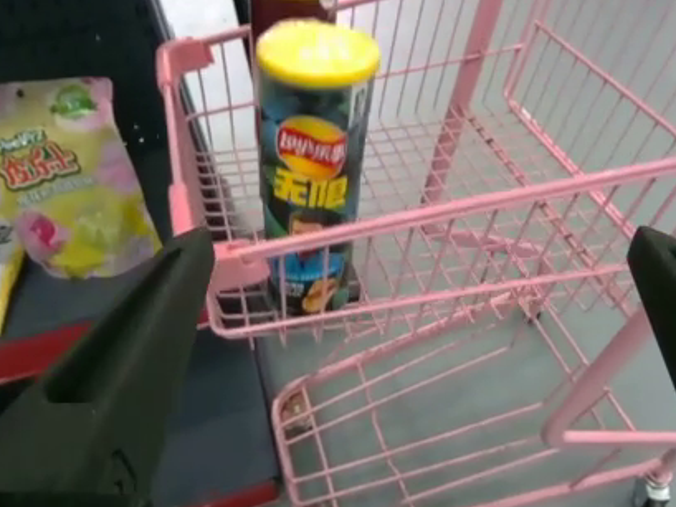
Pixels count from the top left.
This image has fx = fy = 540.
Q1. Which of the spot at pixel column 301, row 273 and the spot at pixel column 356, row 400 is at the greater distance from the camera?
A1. the spot at pixel column 356, row 400

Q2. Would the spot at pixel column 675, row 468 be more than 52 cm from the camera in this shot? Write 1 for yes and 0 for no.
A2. 1

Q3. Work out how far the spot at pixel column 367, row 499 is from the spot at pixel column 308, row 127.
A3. approx. 73.8 cm

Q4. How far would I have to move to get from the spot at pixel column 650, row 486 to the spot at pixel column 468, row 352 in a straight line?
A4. approx. 38.8 cm

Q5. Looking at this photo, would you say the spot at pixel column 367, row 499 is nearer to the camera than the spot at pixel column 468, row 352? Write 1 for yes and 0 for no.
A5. 1

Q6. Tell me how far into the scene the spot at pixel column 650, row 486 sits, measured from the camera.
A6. approx. 88.5 cm

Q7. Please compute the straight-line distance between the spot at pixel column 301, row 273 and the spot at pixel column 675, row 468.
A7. approx. 83.0 cm

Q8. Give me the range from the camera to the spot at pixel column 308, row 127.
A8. approx. 30.4 cm

